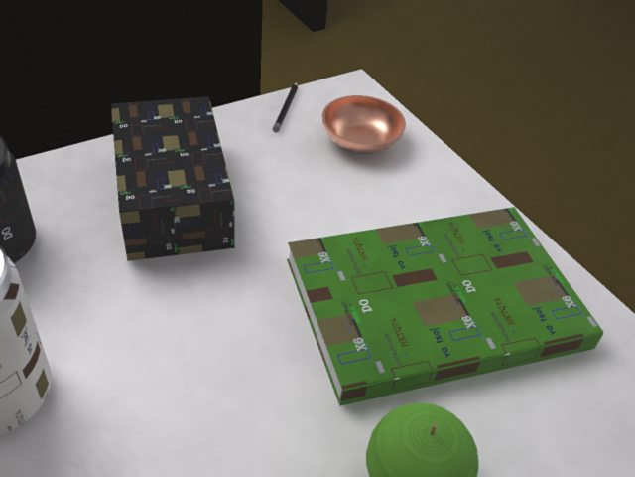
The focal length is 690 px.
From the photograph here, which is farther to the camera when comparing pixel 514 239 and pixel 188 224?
pixel 514 239

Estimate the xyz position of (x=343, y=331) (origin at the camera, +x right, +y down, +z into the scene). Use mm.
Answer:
(22, 78, 584)

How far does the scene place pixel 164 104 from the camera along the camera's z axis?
723 millimetres

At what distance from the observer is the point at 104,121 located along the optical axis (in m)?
1.127

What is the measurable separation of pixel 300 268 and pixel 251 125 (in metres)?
0.253

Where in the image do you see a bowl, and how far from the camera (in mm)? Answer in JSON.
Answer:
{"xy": [363, 123], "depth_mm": 829}

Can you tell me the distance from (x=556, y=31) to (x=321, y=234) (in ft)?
7.224

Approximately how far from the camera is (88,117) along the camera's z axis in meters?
1.107

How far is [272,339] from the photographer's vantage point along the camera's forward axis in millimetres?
601

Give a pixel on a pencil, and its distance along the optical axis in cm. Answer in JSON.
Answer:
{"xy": [285, 108], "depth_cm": 83.2}

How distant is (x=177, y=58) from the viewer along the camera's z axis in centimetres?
112.1

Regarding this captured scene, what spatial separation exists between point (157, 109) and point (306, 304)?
0.262 meters

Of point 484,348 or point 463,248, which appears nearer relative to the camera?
point 484,348

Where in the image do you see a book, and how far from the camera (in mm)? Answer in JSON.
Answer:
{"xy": [436, 303], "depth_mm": 613}

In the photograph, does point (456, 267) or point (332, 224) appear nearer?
point (456, 267)

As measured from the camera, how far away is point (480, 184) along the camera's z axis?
773 mm

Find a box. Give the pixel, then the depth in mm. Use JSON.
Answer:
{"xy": [172, 179], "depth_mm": 641}

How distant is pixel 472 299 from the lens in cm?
62.0

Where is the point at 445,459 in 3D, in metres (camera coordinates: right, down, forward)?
(0.085, 0.146, 0.458)

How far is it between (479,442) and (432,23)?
2.221 meters

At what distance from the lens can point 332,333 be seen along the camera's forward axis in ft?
1.907
